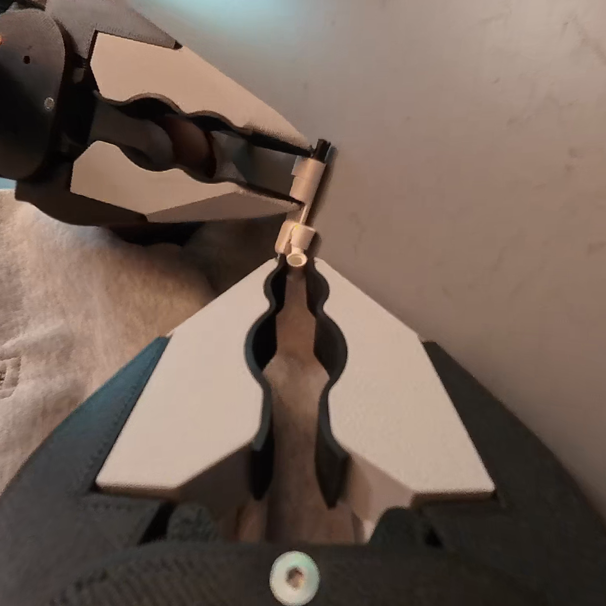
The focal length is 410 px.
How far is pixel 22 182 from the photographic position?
185mm

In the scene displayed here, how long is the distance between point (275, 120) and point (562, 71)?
92 mm

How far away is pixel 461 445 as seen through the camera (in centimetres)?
7.1

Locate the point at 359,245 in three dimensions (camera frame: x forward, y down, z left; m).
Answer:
(0.140, -0.020, -0.019)

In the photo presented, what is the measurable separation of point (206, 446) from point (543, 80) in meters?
0.110

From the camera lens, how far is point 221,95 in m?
0.152

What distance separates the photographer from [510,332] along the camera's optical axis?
0.098 meters

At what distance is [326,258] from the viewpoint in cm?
15.3

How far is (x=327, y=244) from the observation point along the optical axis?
0.500 feet

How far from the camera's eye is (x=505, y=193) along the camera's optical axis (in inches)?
4.00

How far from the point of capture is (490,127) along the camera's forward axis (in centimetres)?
10.6

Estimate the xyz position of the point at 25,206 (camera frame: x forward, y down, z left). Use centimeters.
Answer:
(25.6, -6.2, 17.6)

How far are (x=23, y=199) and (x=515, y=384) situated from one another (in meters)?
0.210

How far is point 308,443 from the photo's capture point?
146 millimetres

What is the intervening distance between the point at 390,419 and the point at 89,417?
0.181 feet

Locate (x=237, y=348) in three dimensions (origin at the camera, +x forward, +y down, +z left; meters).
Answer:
(0.091, 0.010, 0.015)

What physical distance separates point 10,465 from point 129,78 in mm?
159
